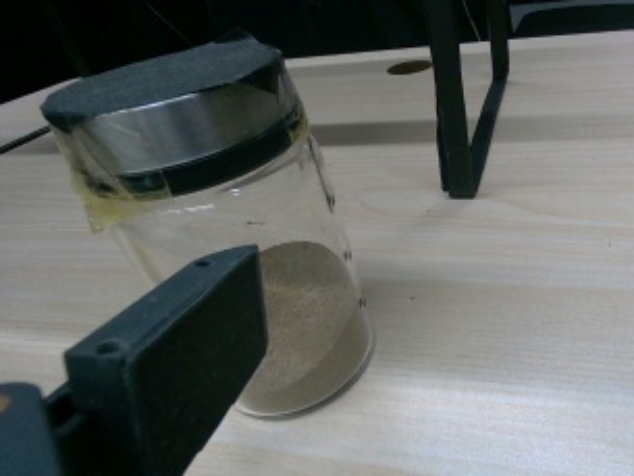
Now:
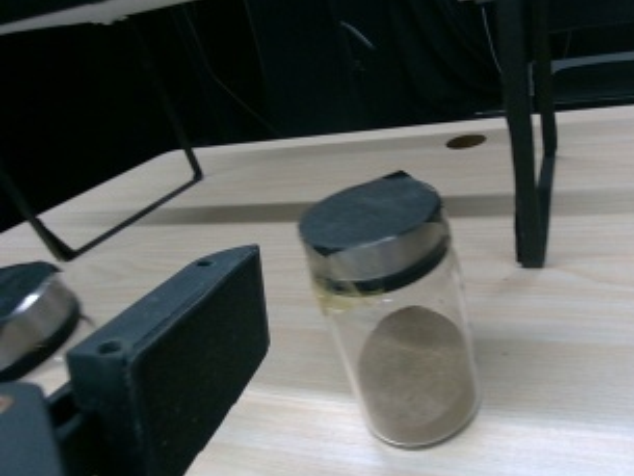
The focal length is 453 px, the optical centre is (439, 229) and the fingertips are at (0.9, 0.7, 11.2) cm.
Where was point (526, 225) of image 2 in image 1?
[452, 146]
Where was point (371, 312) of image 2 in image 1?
[170, 229]
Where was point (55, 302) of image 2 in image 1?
out of view
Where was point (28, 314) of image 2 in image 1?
out of view
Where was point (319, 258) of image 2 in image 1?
[66, 139]
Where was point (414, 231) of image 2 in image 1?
[215, 97]
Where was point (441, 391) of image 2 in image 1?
[310, 344]
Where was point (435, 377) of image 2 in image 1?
[305, 325]
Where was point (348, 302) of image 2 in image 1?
[119, 209]
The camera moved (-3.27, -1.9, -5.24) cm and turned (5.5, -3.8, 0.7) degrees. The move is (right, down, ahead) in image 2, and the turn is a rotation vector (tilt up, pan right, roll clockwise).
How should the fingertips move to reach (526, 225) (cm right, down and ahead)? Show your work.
Same point in image 1: (452, 146)
Lens distortion: small
With the camera's turn undone = (452, 146) rotated by (-5.5, 3.8, -0.7) degrees = (481, 190)
Disparity in x = 481 - 526 = -45 px
Pixels from centre = 481 - 439 = 42 px
Depth = (focal length × move right - pixels from centre × move ahead) / disparity = (453 × (-3.27) - 42 × (-5.24)) / (-45) = (-1481.31 - (-220.08)) / (-45) = -1261.23 / (-45) = 28.0 cm
Right of the camera = (x - centre x) × depth / focal length = (526 - 439) × 28.0 / 453 = 5.4 cm
Down from the camera = (y - centre y) × depth / focal length = (225 - 229) × 28.0 / 453 = -0.2 cm
Offset = (right, down, depth) - fingertips = (5.4, -0.2, 28.0) - (0.9, 0.7, 11.2) = (4.5, -0.9, 16.8) cm
Is that point where the fingertips would close? no
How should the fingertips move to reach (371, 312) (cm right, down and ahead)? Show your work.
Same point in image 1: (170, 229)
Lens distortion: small
With the camera's turn undone = (170, 229) rotated by (-5.5, 3.8, -0.7) degrees = (208, 275)
Disparity in x = 208 - 371 = -163 px
Pixels from centre = 208 - 439 = -231 px
Depth = (focal length × move right - pixels from centre × move ahead) / disparity = (453 × (-3.27) - (-231) × (-5.24)) / (-163) = (-1481.31 - 1210.44) / (-163) = -2691.75 / (-163) = 16.5 cm
Right of the camera = (x - centre x) × depth / focal length = (371 - 439) × 16.5 / 453 = -2.5 cm
Down from the camera = (y - centre y) × depth / focal length = (312 - 229) × 16.5 / 453 = 3.0 cm
Offset = (right, down, depth) - fingertips = (-2.5, 3.0, 16.5) - (0.9, 0.7, 11.2) = (-3.4, 2.3, 5.3) cm
Is that point where the fingertips would close? no
